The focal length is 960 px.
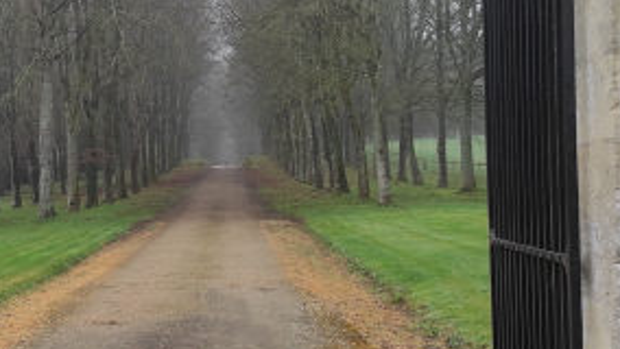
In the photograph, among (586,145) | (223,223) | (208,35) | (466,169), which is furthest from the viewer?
(208,35)

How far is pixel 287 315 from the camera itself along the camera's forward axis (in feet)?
37.6

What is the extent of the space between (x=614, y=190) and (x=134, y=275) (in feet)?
37.6

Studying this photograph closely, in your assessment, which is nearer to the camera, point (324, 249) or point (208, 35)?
point (324, 249)

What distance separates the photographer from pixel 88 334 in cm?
983

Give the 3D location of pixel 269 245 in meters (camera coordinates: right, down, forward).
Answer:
(-0.91, 1.55, 21.10)

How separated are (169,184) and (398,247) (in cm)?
3420

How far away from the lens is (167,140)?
66.0m

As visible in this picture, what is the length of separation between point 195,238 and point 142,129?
83.3ft

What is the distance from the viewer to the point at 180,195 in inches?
1663

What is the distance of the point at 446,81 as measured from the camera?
35066 mm

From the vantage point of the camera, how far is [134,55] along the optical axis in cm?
3049

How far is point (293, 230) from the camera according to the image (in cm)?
2537

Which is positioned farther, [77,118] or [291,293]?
[77,118]

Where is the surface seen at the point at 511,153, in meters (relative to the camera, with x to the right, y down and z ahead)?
(1.29, -0.14, 6.44)

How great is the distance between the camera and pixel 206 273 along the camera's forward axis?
1561 centimetres

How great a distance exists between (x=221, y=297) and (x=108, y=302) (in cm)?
152

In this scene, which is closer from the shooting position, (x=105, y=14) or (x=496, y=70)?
(x=496, y=70)

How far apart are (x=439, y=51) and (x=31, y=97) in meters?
15.0

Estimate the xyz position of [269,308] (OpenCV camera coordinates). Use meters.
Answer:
(-0.51, 1.66, 11.92)

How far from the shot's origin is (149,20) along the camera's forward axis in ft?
86.9

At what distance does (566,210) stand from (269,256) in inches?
543

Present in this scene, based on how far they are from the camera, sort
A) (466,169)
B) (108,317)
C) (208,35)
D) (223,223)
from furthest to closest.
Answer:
(208,35)
(466,169)
(223,223)
(108,317)
